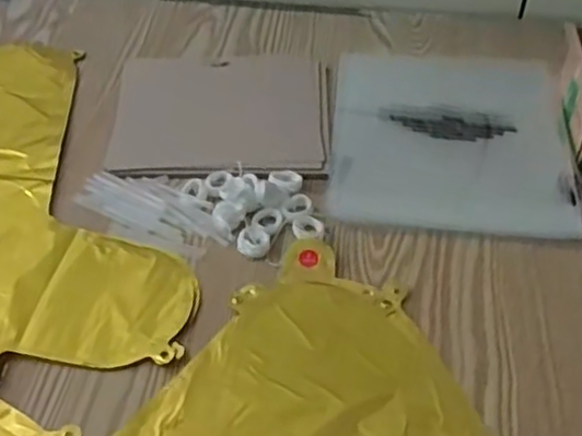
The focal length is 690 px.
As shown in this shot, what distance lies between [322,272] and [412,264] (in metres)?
0.073

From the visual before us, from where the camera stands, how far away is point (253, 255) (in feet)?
1.790

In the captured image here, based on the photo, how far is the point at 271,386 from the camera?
46.5 centimetres

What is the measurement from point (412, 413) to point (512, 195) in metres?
0.227

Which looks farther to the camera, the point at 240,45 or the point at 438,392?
the point at 240,45

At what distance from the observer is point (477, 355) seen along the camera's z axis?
486mm

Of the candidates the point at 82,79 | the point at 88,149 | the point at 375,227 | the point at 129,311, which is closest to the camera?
the point at 129,311

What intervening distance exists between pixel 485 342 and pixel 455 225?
0.377 feet

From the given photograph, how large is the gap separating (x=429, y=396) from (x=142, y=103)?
40.3cm

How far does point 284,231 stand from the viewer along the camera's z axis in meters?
0.560

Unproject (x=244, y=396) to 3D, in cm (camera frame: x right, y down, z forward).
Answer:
(-3.1, 12.0, 46.1)

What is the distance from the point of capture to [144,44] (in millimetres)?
761

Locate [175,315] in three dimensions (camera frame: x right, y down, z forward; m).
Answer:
(-0.085, 0.072, 0.505)

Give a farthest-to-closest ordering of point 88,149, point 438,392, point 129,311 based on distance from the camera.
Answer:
1. point 88,149
2. point 129,311
3. point 438,392

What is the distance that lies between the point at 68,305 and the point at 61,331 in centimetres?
2.4

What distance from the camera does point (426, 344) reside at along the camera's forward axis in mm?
489

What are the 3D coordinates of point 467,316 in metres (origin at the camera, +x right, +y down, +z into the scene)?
(0.131, 0.073, 0.509)

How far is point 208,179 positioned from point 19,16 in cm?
37.5

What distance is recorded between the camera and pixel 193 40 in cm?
76.9

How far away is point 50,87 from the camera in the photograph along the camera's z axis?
0.698 m

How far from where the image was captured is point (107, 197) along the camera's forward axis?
0.592 metres

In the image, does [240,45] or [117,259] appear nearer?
[117,259]

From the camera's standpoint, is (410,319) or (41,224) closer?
(410,319)
